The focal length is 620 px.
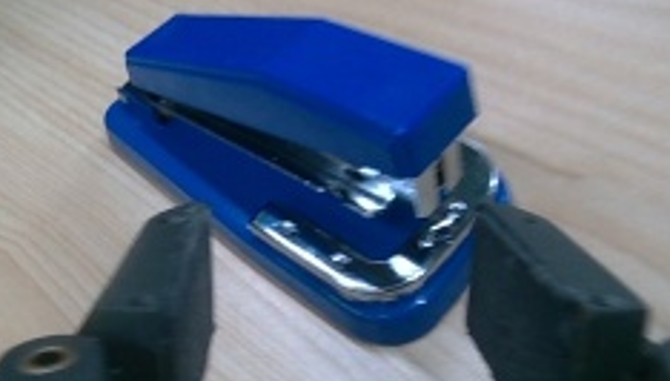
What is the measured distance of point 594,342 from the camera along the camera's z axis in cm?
7.2

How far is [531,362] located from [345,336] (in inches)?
3.01

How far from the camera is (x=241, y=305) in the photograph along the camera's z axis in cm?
16.4

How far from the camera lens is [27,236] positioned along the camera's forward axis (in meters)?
0.194

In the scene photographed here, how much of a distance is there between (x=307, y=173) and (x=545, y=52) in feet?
0.325

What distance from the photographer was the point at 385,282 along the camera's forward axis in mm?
147

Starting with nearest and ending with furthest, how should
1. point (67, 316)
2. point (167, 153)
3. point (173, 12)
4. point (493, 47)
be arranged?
1. point (67, 316)
2. point (167, 153)
3. point (493, 47)
4. point (173, 12)

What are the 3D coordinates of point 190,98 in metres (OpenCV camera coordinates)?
(-0.041, -0.026, 0.175)

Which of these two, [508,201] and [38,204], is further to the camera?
[38,204]

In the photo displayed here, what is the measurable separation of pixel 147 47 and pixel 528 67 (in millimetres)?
121

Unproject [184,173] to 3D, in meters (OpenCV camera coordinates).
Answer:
(-0.046, -0.005, 0.186)

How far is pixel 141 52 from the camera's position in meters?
0.187

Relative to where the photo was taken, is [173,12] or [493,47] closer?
[493,47]

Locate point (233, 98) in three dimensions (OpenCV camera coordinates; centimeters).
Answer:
(-2.6, -2.3, 15.5)

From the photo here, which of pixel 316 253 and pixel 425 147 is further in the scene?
pixel 316 253

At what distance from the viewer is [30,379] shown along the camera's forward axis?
6.2 centimetres

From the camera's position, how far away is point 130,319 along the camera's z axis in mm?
68

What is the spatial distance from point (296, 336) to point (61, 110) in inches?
5.61

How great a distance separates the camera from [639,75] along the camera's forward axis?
7.70 inches

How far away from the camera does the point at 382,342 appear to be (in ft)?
0.489

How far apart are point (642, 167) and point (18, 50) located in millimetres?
250

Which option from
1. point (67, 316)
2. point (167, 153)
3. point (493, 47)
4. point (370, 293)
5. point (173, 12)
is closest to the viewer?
point (370, 293)

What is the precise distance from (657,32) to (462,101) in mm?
116
